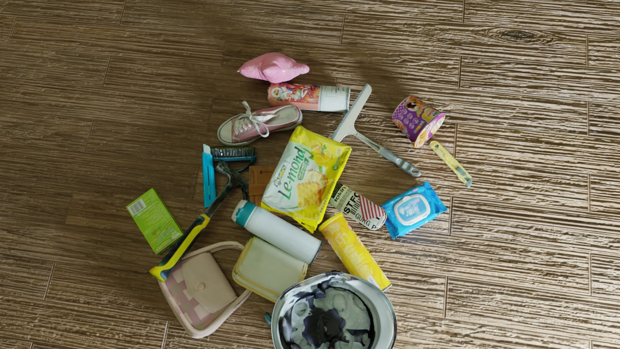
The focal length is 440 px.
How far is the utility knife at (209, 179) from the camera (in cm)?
114.8
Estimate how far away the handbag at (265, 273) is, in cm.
108.6
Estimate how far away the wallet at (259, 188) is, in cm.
114.6
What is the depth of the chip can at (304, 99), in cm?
119.0
